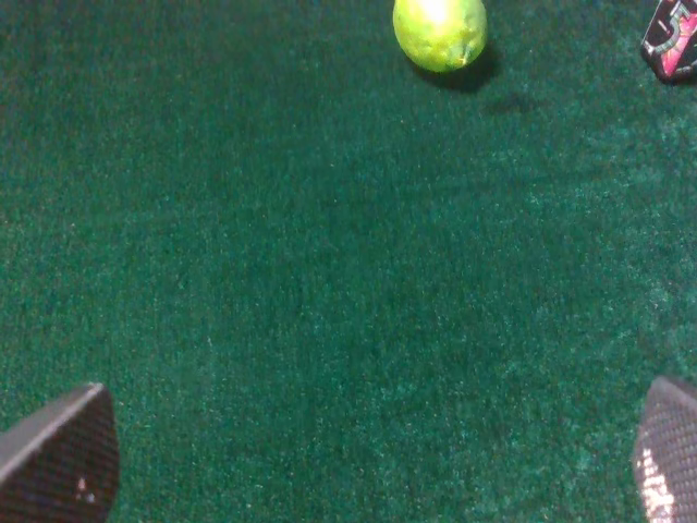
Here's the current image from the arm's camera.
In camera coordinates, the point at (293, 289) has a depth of 415 millimetres.
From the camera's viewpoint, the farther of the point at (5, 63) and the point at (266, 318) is the point at (5, 63).
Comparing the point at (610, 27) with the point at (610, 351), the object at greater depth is the point at (610, 27).
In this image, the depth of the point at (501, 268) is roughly 421 millimetres.
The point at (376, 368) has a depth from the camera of 386 millimetres.
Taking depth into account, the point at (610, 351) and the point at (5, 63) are 492 millimetres apart.
